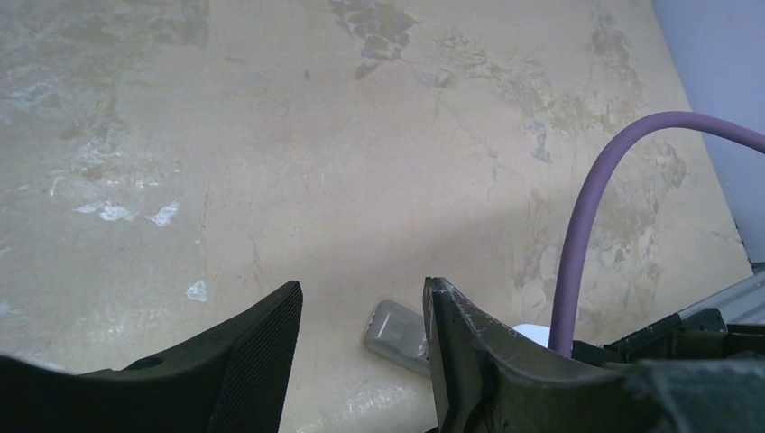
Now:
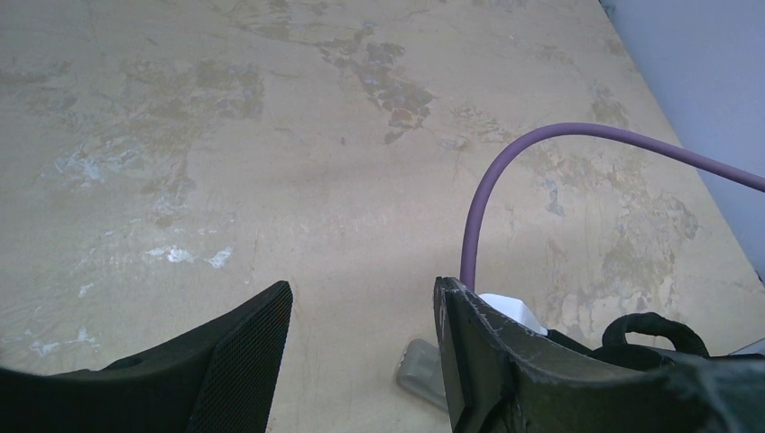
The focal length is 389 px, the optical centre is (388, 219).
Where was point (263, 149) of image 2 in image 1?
[211, 84]
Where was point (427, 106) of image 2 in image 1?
[406, 33]
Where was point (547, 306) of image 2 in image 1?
[525, 260]
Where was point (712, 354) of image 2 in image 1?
[679, 308]
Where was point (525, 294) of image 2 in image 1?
[503, 248]
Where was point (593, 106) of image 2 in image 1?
[592, 37]
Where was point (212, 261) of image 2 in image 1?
[155, 218]
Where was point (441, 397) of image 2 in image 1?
[410, 359]
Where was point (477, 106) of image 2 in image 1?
[464, 34]
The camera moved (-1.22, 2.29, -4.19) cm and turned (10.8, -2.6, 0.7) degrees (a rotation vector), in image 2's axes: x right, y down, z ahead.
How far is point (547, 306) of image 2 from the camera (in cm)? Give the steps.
In image 1: (525, 260)
Lens distortion: small
Without the rotation = (525, 260) rotated by (-10.8, 2.6, -0.7) degrees = (552, 336)
Shift in y = 336 - 306 = 30 px
Pixels from centre = 336 - 219 = 117 px
Depth = (focal length · move down - pixels from centre · move ahead) / shift = (389 · 2.29 - 117 · (-4.19)) / 30 = (890.81 - (-490.23)) / 30 = 1381.04 / 30 = 46.0 cm
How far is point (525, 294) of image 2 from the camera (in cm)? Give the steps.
In image 1: (503, 248)
Lens distortion: small
Without the rotation = (503, 248) rotated by (-10.8, 2.6, -0.7) degrees = (527, 323)
Shift in y = 323 - 294 = 29 px
Pixels from centre = 323 - 219 = 104 px
Depth = (focal length · move down - pixels from centre · move ahead) / shift = (389 · 2.29 - 104 · (-4.19)) / 29 = (890.81 - (-435.76)) / 29 = 1326.57 / 29 = 45.7 cm
